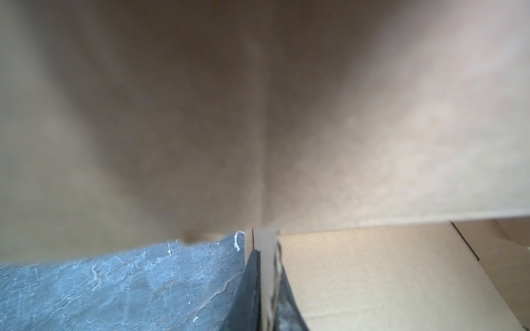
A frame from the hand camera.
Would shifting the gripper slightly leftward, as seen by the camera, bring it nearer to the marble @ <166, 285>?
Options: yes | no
yes

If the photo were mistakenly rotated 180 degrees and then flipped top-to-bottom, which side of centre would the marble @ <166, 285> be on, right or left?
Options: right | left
right

